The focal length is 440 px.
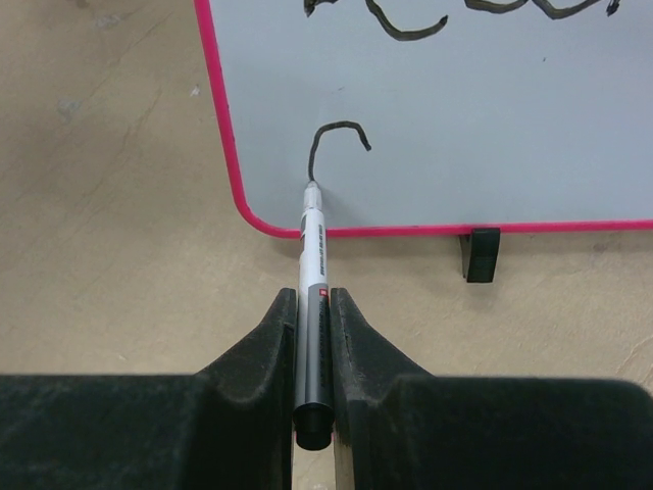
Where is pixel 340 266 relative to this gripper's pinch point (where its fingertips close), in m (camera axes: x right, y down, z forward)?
(0.012, -0.005, 0.103)

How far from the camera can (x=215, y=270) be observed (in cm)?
25.6

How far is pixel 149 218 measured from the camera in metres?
0.266

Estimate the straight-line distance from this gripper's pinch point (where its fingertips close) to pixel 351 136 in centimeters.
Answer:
8.5

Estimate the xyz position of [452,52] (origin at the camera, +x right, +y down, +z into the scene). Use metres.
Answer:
(0.049, -0.075, 0.174)

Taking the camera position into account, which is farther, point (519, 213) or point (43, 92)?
point (43, 92)

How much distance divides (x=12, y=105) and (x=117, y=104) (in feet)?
0.238

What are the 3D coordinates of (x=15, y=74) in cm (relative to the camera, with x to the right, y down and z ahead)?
(-21.0, -11.5, 29.4)

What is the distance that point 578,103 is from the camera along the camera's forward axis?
18.3 centimetres

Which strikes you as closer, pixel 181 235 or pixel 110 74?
pixel 181 235

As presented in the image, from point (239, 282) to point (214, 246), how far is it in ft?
0.087

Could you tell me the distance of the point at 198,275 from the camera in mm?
256

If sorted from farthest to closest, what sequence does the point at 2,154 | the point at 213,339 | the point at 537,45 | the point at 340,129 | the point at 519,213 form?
the point at 2,154 → the point at 213,339 → the point at 519,213 → the point at 340,129 → the point at 537,45

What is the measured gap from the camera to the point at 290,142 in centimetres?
20.3

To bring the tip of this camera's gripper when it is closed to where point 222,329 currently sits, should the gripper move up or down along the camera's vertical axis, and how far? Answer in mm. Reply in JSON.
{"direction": "down", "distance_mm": 29}

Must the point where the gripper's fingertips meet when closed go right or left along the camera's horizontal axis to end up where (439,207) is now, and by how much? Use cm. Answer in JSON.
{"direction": "right", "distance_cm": 5.9}

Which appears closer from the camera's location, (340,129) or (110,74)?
(340,129)

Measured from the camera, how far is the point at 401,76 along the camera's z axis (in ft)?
0.595

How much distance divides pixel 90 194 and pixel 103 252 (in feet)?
0.129

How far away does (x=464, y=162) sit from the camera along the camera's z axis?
0.204 m

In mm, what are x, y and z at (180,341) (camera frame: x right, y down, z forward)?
(-82, 54, 246)

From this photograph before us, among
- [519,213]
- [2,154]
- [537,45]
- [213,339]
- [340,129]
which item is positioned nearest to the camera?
[537,45]

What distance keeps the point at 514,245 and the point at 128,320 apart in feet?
0.733

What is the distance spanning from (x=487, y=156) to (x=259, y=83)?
4.15 inches

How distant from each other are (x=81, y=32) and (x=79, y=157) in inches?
3.67

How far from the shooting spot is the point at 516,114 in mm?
187

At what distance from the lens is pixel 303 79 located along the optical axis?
7.27 inches
